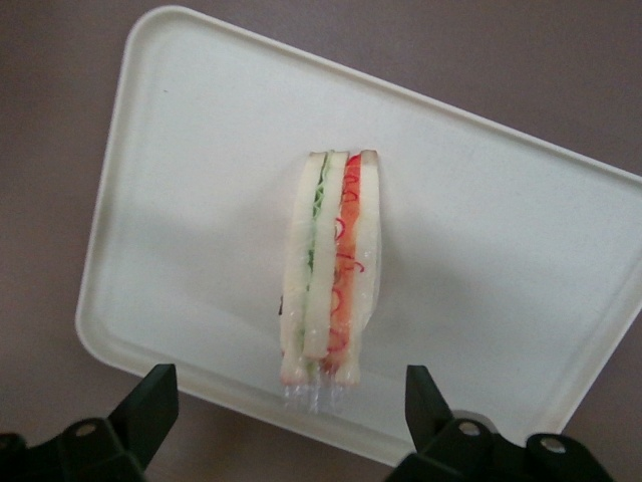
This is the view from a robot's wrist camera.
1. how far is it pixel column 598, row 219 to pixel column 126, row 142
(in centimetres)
~32.8 cm
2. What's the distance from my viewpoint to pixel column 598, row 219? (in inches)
~10.2 in
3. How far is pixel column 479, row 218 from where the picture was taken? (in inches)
~10.5 in
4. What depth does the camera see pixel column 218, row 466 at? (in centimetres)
~33.9 cm
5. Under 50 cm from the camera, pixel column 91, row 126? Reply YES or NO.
YES
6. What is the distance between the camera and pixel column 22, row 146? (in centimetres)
~28.2 cm
